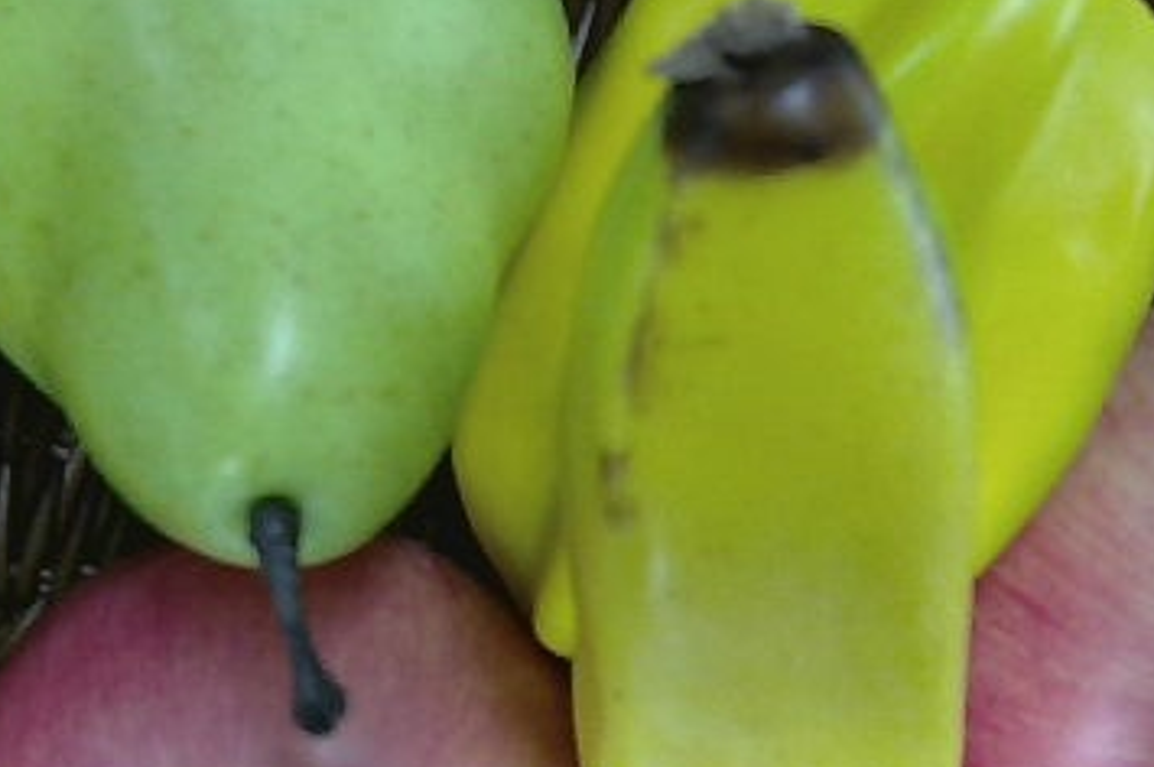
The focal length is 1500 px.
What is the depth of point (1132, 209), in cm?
15.9
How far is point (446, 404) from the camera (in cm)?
14.1
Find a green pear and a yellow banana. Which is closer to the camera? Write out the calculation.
Green pear: at (238, 60), depth ≈ 13.6 cm
Yellow banana: at (765, 456), depth ≈ 11.5 cm
Comparison: 11.5 < 13.6
Closer to the camera: yellow banana
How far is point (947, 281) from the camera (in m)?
0.113
